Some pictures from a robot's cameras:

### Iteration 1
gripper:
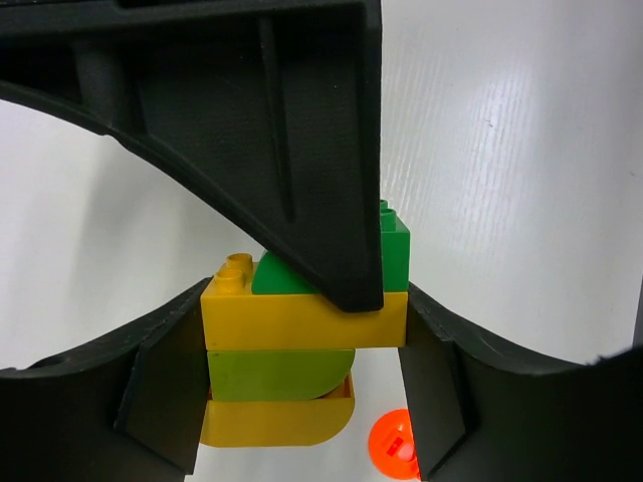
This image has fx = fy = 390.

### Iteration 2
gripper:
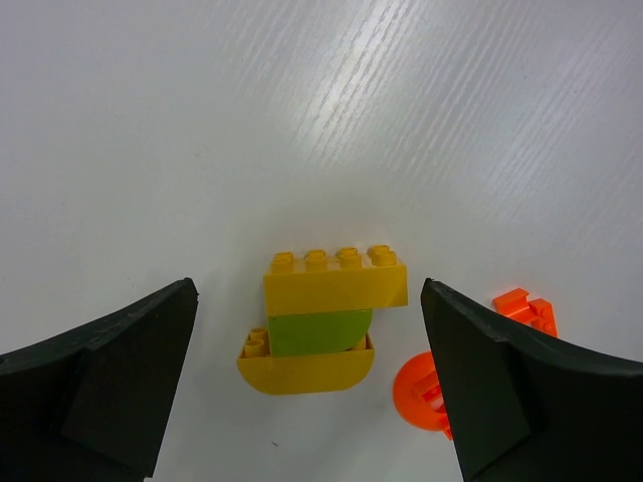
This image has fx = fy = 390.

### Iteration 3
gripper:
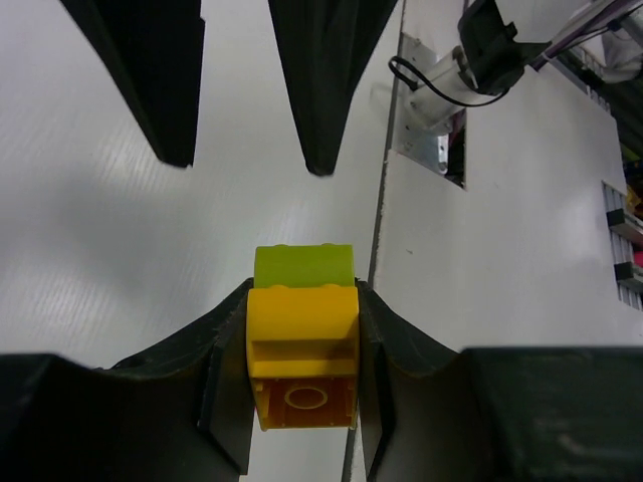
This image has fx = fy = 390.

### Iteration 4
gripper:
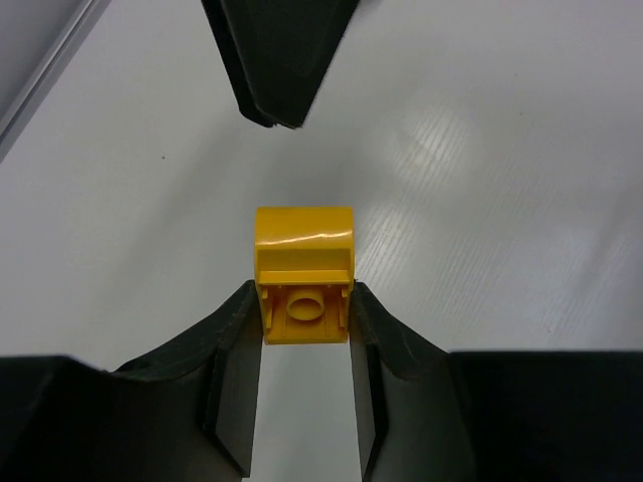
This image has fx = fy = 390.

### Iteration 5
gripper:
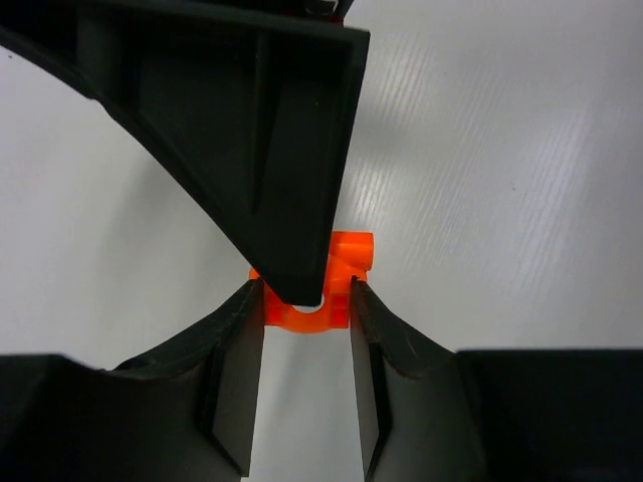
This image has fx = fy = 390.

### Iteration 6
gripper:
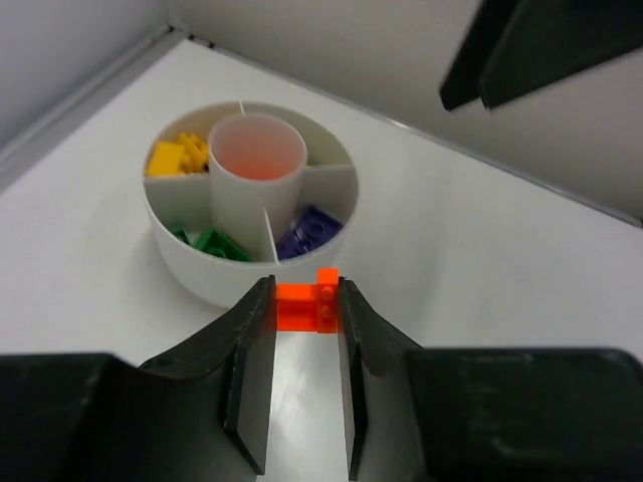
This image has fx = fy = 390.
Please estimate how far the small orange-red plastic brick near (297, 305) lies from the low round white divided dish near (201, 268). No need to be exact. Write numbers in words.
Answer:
twelve centimetres
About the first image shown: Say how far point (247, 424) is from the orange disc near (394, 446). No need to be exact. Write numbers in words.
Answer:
sixteen centimetres
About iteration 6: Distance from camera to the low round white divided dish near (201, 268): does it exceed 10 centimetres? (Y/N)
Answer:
Y
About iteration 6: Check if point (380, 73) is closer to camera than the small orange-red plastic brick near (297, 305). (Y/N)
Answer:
N
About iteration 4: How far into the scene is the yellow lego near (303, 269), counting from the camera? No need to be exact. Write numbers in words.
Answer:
thirteen centimetres
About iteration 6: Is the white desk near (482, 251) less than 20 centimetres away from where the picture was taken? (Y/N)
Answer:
N
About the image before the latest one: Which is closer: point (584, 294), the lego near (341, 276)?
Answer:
the lego near (341, 276)
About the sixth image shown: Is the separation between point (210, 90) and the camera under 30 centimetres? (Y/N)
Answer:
N
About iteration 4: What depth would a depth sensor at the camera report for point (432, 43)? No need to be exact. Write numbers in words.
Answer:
forty centimetres
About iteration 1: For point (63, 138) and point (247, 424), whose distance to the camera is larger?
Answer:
point (63, 138)
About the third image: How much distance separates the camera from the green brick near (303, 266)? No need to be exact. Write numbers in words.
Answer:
twelve centimetres
